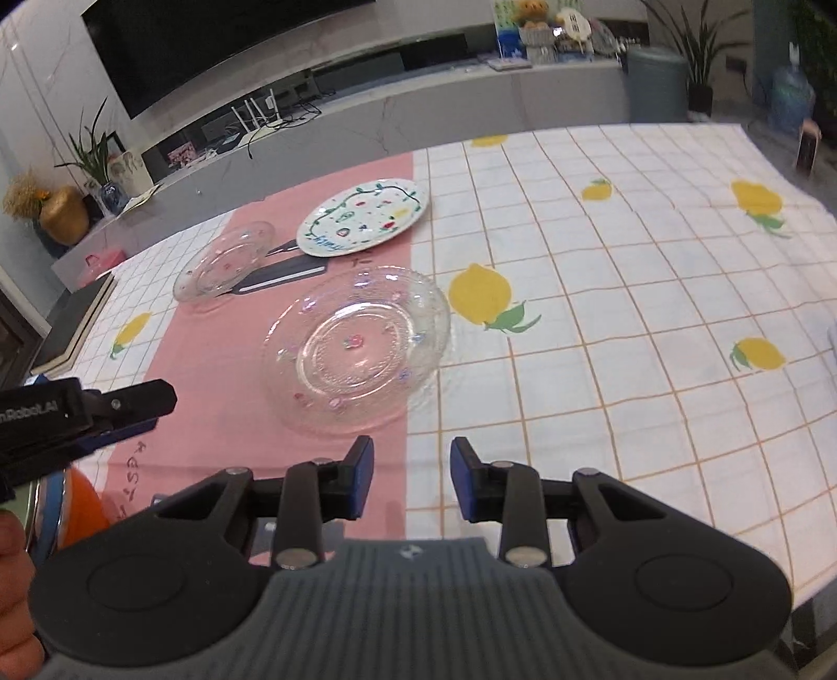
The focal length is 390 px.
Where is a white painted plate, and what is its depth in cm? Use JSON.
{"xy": [364, 217], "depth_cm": 41.1}
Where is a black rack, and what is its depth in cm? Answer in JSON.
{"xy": [283, 275], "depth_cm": 38.9}
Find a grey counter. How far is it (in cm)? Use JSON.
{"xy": [471, 100], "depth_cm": 124.7}
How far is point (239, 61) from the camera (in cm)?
122.8
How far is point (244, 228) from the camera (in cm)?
47.2
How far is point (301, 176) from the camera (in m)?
1.459
